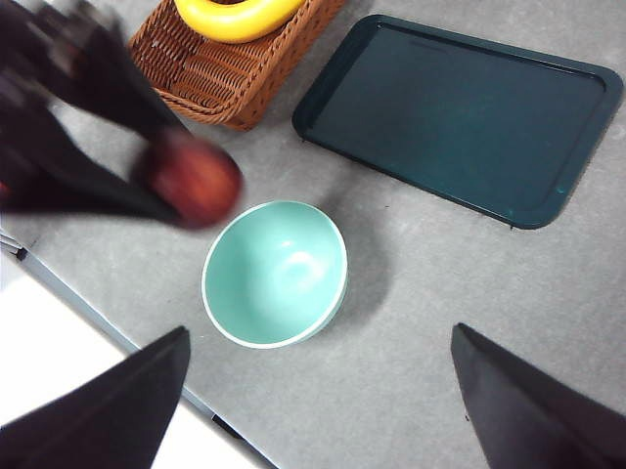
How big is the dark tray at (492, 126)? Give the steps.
True size ≈ 26.8 cm
Opposite edges: (334, 54), (588, 158)
Apparent size = √((588 − 334)² + (158 − 54)²) = 274 px
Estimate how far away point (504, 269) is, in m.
0.34
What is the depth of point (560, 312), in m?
0.32
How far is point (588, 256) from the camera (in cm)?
33.0
